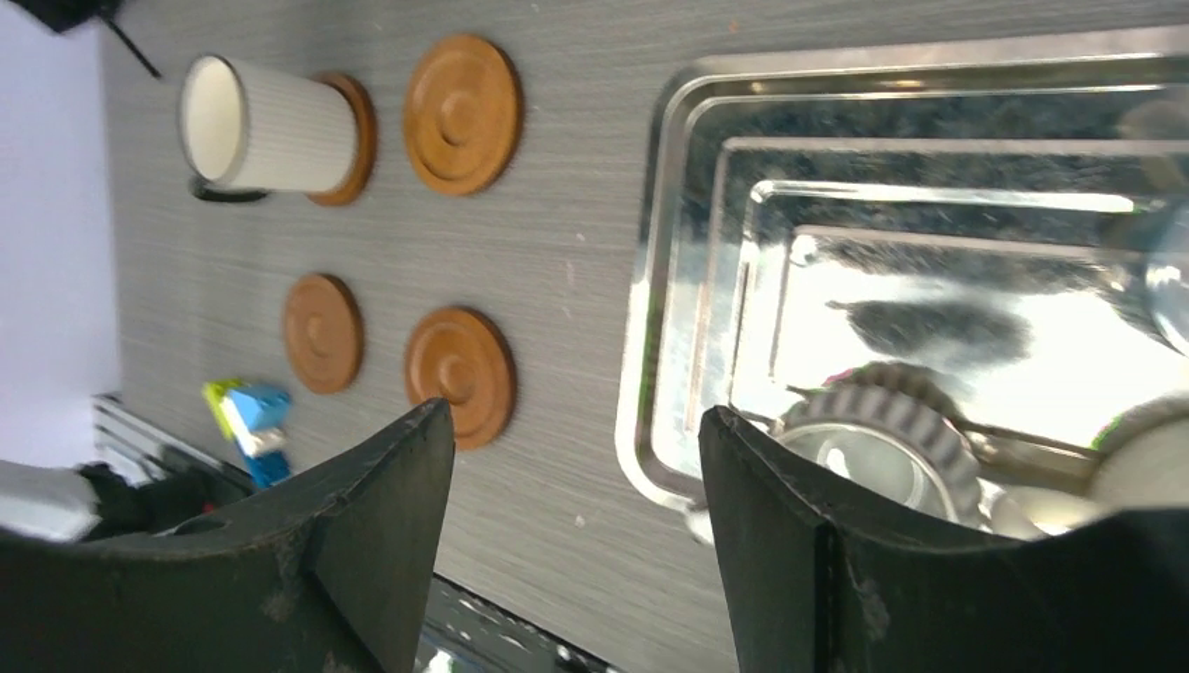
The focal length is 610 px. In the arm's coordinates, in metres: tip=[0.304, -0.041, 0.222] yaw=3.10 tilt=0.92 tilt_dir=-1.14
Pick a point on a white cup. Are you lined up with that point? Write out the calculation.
White cup: at (265, 122)
Where the gripper would land if lowered vertically: (779, 346)
Offset right in the picture ≈ -0.331 m
Offset up in the picture ≈ 0.145 m
Picture right, in the arm's axes = (cos(yaw), sin(yaw)) = (cos(3.10), sin(3.10)) = (-0.999, 0.042)
Picture up, in the arm's axes = (-sin(yaw), cos(yaw)) = (-0.042, -0.999)
Move = offset right × picture right + offset up × picture up = -0.331 × (-0.999, 0.042) + 0.145 × (-0.042, -0.999) = (0.325, -0.159) m
New position = tip + move = (0.304, -0.041) + (0.325, -0.159) = (0.629, -0.200) m
Length of the move = √(0.325² + (-0.159)²) = 0.362 m
Lined up (within 0.02 m)? 0.362 ≥ 0.02, so no
